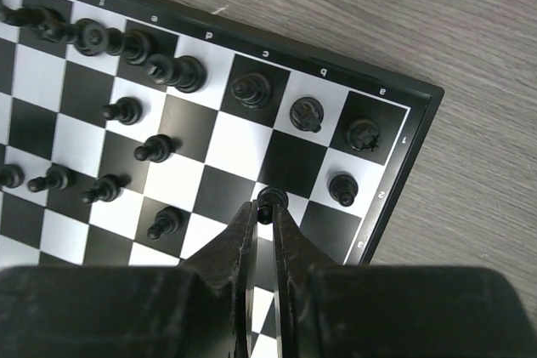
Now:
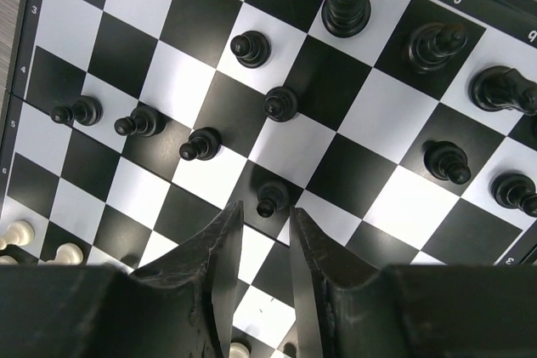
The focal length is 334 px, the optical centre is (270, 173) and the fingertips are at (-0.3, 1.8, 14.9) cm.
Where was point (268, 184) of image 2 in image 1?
[161, 213]
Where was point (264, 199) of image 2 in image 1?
[155, 225]
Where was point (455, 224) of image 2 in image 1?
[311, 222]
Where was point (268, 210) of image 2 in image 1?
[156, 234]
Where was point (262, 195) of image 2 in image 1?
[156, 222]
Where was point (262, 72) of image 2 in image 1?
[139, 127]
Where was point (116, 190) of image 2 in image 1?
[47, 237]
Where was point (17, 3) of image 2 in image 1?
out of view
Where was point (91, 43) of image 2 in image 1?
[7, 122]
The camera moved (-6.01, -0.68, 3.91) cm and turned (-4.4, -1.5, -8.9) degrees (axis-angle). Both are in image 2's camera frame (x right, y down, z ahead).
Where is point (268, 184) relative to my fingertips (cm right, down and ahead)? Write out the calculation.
Match in image 1: (161, 213)
Lens distortion: small
With the camera's turn undone = (161, 213) rotated by (4.4, 1.5, 8.9) degrees = (168, 171)
Disparity in x = 168 - 268 = -100 px
Pixels from centre = 168 - 270 = -102 px
Depth = (focal length * move right - pixels from centre * move ahead) / disparity = (334 * (-6.01) - (-102) * 3.91) / (-100) = (-2007.34 - (-398.82)) / (-100) = -1608.52 / (-100) = 16.1 cm
Right of the camera = (x - centre x) * depth / focal length = (268 - 270) * 16.1 / 334 = -0.1 cm
Down from the camera = (y - centre y) * depth / focal length = (184 - 173) * 16.1 / 334 = 0.5 cm
From the fingertips = (right, down, depth) - fingertips = (-0.1, 0.5, 16.1) - (-0.3, 1.8, 14.9) = (0.2, -1.3, 1.2) cm
Would the fingertips close on that exact spot? no
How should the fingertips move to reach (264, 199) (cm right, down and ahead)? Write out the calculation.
Match in image 1: (155, 225)
Lens distortion: small
With the camera's turn undone = (155, 225) rotated by (4.4, 1.5, 8.9) degrees = (161, 181)
Disparity in x = 161 - 264 = -103 px
Pixels from centre = 161 - 270 = -109 px
Depth = (focal length * move right - pixels from centre * move ahead) / disparity = (334 * (-6.01) - (-109) * 3.91) / (-103) = (-2007.34 - (-426.19)) / (-103) = -1581.15 / (-103) = 15.4 cm
Right of the camera = (x - centre x) * depth / focal length = (264 - 270) * 15.4 / 334 = -0.3 cm
Down from the camera = (y - centre y) * depth / focal length = (199 - 173) * 15.4 / 334 = 1.2 cm
From the fingertips = (right, down, depth) - fingertips = (-0.3, 1.2, 15.4) - (-0.3, 1.8, 14.9) = (0.0, -0.6, 0.5) cm
Would the fingertips close on that exact spot? maybe
